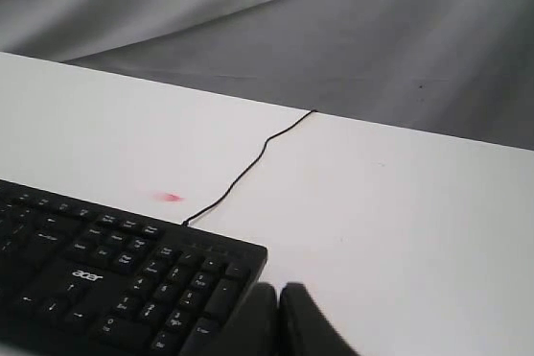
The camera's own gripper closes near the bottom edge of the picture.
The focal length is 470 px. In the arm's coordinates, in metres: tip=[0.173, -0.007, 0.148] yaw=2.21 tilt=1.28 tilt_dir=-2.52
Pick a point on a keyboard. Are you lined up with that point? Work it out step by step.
Keyboard: at (113, 293)
Spot straight below the gripper: below the image
Error right in the image ≈ -0.100 m
Error up in the image ≈ 0.159 m
Image right, in the arm's axes = (cos(yaw), sin(yaw)) = (cos(2.21), sin(2.21)) = (-0.597, 0.803)
Image up, in the arm's axes = (-sin(yaw), cos(yaw)) = (-0.803, -0.597)
Move = error right · image right + error up · image up = -0.100 · (-0.597, 0.803) + 0.159 · (-0.803, -0.597) = (-0.068, -0.175) m
Goal = tip + move = (0.173, -0.007) + (-0.068, -0.175) = (0.105, -0.182) m
Length of the move = √((-0.068)² + (-0.175)²) = 0.188 m
Lined up (within 0.02 m)? 0.188 ≥ 0.02, so no
